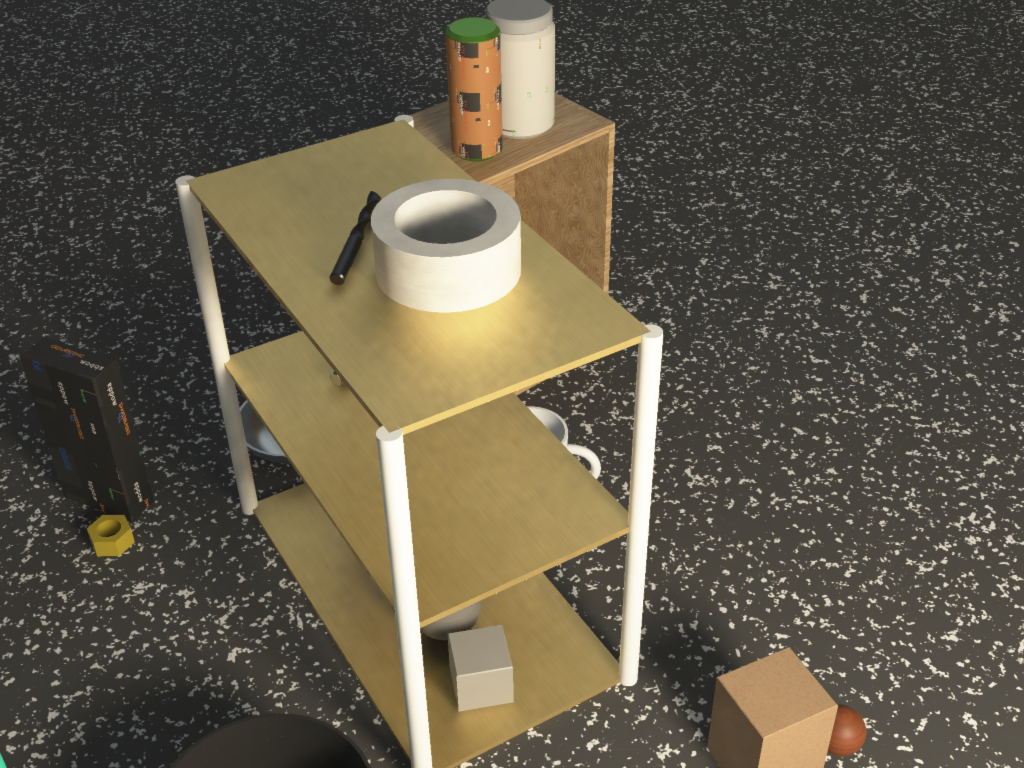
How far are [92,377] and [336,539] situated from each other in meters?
0.286

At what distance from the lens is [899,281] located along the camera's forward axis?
164.9 centimetres

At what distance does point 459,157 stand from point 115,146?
86.9 cm

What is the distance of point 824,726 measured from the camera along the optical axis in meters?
1.028

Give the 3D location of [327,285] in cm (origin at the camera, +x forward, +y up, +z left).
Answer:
(96.7, 7.4, 13.9)

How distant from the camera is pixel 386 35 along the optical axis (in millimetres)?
2269

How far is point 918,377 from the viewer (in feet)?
4.903

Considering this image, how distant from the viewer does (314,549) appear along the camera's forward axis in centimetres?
128.4

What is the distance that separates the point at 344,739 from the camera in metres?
1.003

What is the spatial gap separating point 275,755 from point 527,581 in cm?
30.9

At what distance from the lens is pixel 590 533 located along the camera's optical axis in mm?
1028

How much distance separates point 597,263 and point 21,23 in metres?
1.408

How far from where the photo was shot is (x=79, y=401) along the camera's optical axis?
123.6 centimetres

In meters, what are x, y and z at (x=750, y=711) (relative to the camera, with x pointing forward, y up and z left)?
(1.014, -0.259, -0.189)

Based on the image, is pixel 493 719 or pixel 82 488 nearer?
pixel 493 719

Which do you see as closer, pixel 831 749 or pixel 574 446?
pixel 831 749

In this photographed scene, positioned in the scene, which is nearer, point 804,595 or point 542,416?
point 804,595
